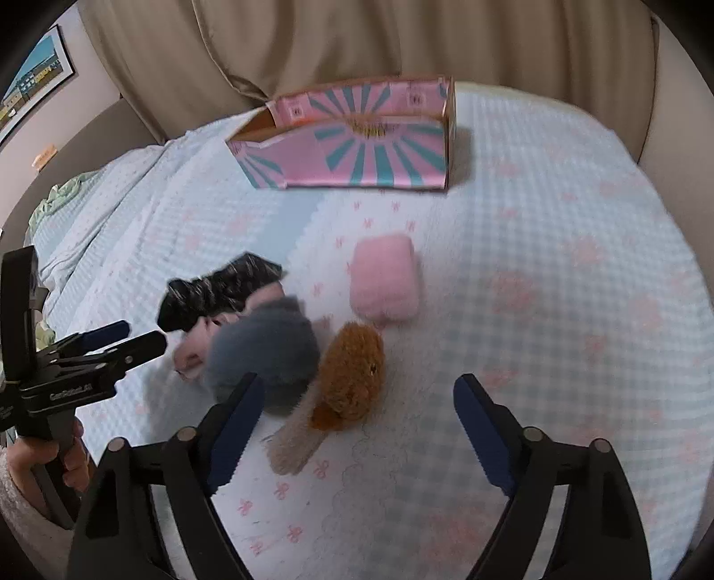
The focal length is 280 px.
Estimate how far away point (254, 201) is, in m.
0.385
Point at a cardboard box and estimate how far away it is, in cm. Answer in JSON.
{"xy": [365, 131], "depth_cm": 25.9}
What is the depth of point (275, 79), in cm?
66.6
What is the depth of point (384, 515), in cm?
14.8
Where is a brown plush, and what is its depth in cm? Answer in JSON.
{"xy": [350, 375], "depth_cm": 16.9}
